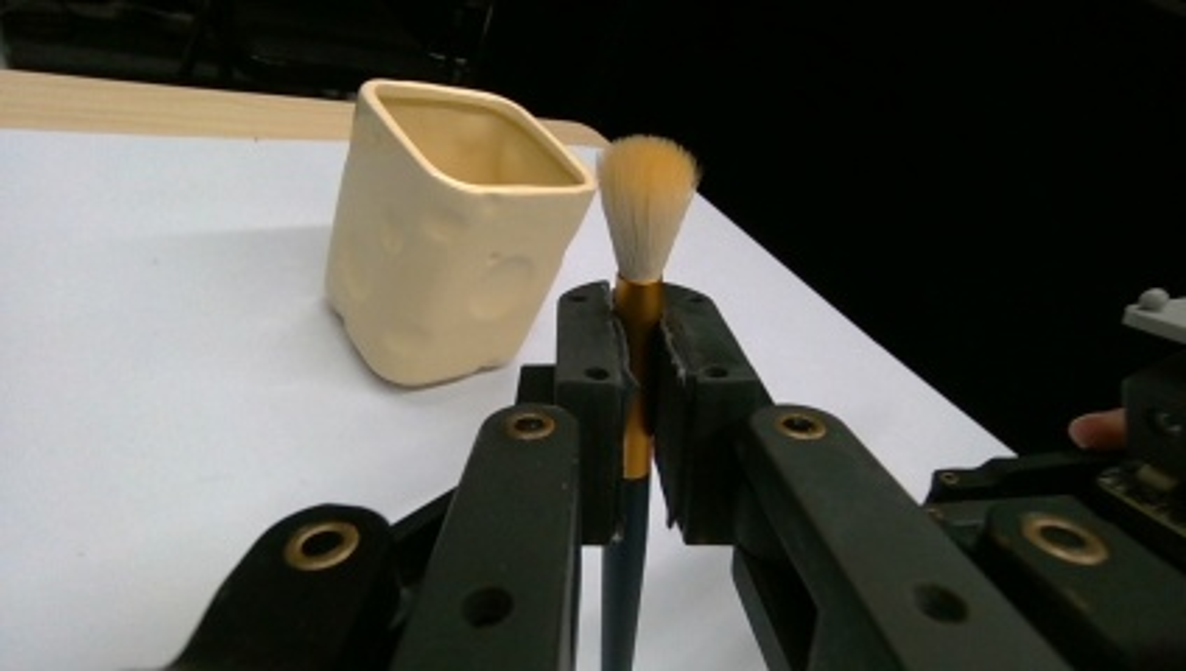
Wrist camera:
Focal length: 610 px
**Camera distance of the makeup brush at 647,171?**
9.0 cm.

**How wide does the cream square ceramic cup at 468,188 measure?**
9.6 cm.

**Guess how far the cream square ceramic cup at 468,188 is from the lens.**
21.0 cm.

